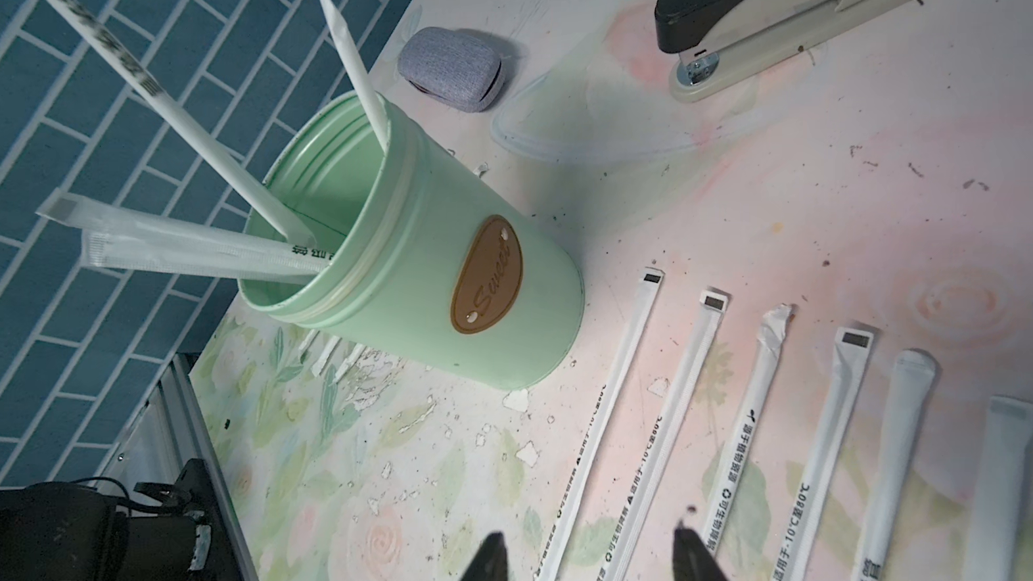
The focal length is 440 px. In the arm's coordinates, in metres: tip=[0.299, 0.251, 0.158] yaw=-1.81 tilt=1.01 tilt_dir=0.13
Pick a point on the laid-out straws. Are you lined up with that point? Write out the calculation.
Laid-out straws: at (899, 432)
Going straight down, the gripper lands at: (732, 536)
Gap right in the image ~ 0.077 m
Gap up in the image ~ 0.039 m
Image right, in the arm's axes = (cos(yaw), sin(yaw)) = (cos(-1.81), sin(-1.81)) = (-0.237, -0.972)
Image up, in the arm's axes = (-sin(yaw), cos(yaw)) = (0.972, -0.237)
Move = gap right * image right + gap up * image up = 0.077 * (-0.237, -0.972) + 0.039 * (0.972, -0.237) = (0.020, -0.084) m
Target = tip + move = (0.299, 0.251) + (0.020, -0.084) = (0.319, 0.167) m
Distance to move = sqrt(0.020**2 + (-0.084)**2) = 0.086 m
Lined up (within 0.02 m)? 0.086 >= 0.02, so no
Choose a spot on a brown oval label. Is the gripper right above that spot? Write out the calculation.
Brown oval label: at (486, 274)
Going straight down, the gripper lands at: (732, 536)
Gap right in the image ~ -0.082 m
Gap up in the image ~ 0.108 m
Image right, in the arm's axes = (cos(yaw), sin(yaw)) = (cos(-1.81), sin(-1.81)) = (-0.237, -0.972)
Image up, in the arm's axes = (-sin(yaw), cos(yaw)) = (0.972, -0.237)
Move = gap right * image right + gap up * image up = -0.082 * (-0.237, -0.972) + 0.108 * (0.972, -0.237) = (0.124, 0.054) m
Target = tip + move = (0.299, 0.251) + (0.124, 0.054) = (0.423, 0.305) m
Distance to move = sqrt(0.124**2 + 0.054**2) = 0.135 m
Lined up (within 0.02 m)? 0.135 >= 0.02, so no
